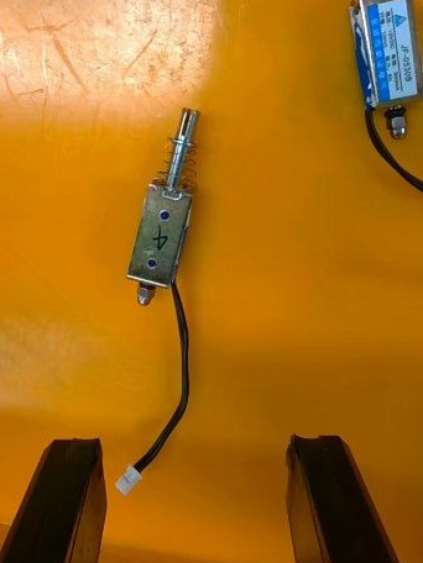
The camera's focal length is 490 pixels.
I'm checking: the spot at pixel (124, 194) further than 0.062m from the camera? Yes
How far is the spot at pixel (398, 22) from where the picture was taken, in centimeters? 11.9
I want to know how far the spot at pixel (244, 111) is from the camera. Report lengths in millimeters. 142
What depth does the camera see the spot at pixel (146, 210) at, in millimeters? 139
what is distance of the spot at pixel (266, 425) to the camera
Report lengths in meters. 0.181
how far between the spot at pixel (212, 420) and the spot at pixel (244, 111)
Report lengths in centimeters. 10.8
